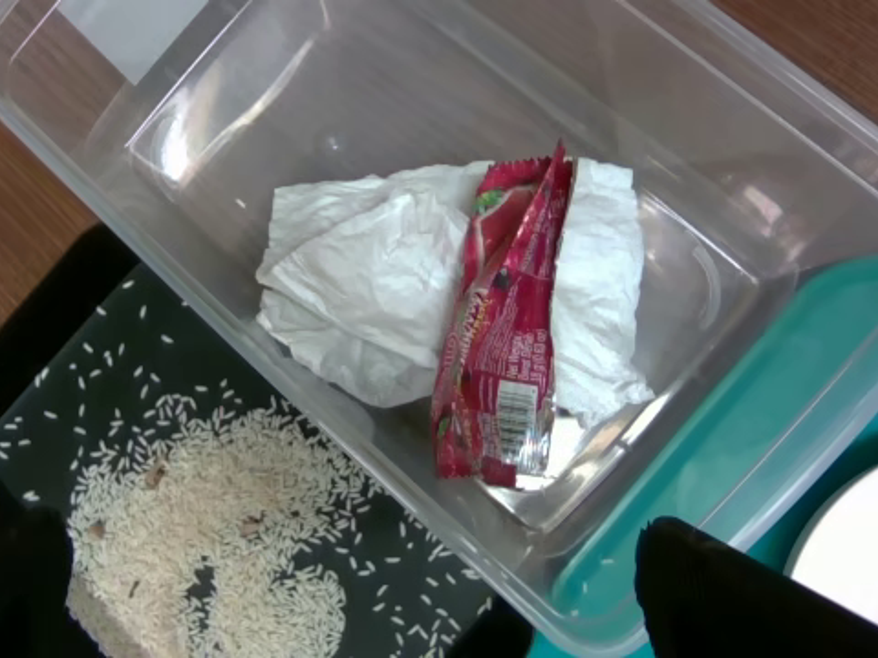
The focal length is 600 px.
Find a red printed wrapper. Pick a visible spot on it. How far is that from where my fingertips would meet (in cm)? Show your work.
Where the fingertips would meet: pixel (351, 541), depth ≈ 9.5 cm
Red printed wrapper: pixel (494, 375), depth ≈ 24.0 cm
Ahead = object depth − fingertip depth = 24.0 − 9.5 = 14.5 cm
Right of the fingertips ≈ 5.6 cm
Down from the fingertips ≈ -1.6 cm
Straight-line distance = √(ahead² + right² + down²) = √(14.5² + 5.6² + (-1.6)²) = 15.6 cm
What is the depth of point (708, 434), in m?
0.270
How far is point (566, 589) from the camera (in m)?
0.268
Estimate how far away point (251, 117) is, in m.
0.311
